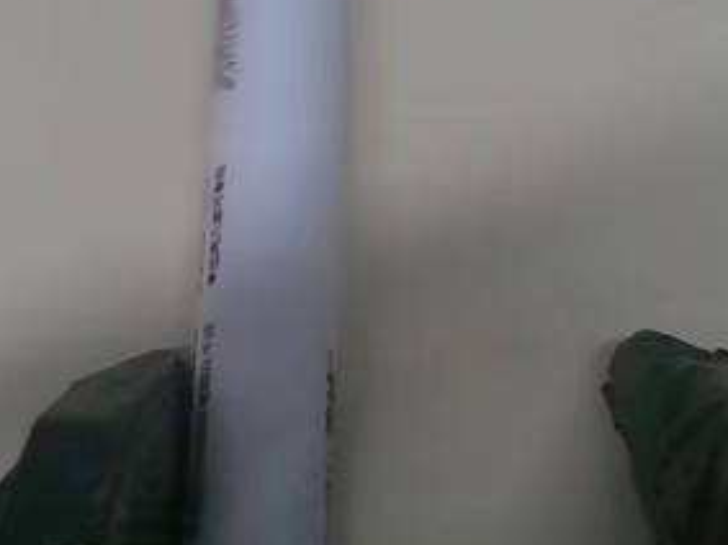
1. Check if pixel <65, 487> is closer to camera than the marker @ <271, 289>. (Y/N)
Y
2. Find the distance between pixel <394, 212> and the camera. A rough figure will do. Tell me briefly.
116 millimetres, roughly.
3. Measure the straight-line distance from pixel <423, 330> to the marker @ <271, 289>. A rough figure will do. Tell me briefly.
Roughly 19 millimetres in a straight line.
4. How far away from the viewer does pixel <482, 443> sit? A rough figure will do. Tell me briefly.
Estimated at 104 millimetres.
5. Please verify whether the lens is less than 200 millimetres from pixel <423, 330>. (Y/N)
Y
